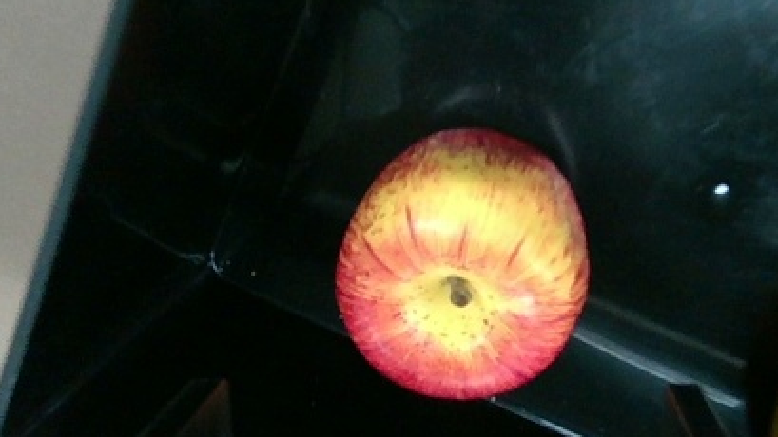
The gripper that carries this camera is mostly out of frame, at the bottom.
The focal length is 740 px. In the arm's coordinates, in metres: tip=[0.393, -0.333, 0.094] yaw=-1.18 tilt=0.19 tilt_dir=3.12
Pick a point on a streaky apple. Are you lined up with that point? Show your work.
Streaky apple: at (463, 261)
Going straight down, the gripper lands at: (464, 352)
Offset right in the picture ≈ 0.002 m
Offset up in the picture ≈ 0.027 m
Picture right, in the arm's axes = (cos(yaw), sin(yaw)) = (cos(-1.18), sin(-1.18)) = (0.381, -0.925)
Picture up, in the arm's axes = (-sin(yaw), cos(yaw)) = (0.925, 0.381)
Move = offset right · picture right + offset up · picture up = 0.002 · (0.381, -0.925) + 0.027 · (0.925, 0.381) = (0.026, 0.008) m
Goal = tip + move = (0.393, -0.333) + (0.026, 0.008) = (0.419, -0.325) m
Distance to move = √(0.026² + 0.008²) = 0.027 m
Lined up (within 0.02 m)? 0.027 ≥ 0.02, so no
